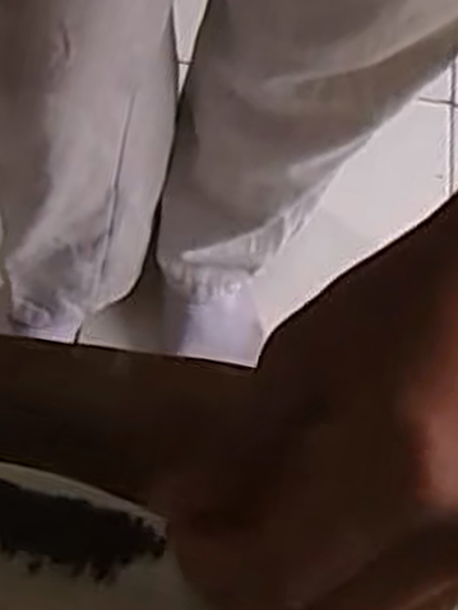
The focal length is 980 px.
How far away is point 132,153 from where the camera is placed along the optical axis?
78.2cm

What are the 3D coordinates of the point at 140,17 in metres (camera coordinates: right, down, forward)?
(-0.055, -0.180, 0.603)

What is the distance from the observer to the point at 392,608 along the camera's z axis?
236 mm

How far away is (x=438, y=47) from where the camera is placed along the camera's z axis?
69.6 centimetres

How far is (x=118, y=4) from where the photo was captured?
569mm

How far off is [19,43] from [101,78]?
0.220 feet

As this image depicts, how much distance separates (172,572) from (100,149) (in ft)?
1.628

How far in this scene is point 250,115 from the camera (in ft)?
2.694

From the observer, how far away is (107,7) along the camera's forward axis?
0.564 m

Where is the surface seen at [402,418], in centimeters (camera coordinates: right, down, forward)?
(3.8, 2.5, 22.6)

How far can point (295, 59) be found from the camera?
2.305 ft

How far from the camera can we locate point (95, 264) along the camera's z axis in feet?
2.969

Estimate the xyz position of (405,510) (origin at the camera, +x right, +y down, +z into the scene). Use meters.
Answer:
(0.038, 0.045, 0.220)

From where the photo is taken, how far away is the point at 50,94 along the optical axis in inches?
23.82
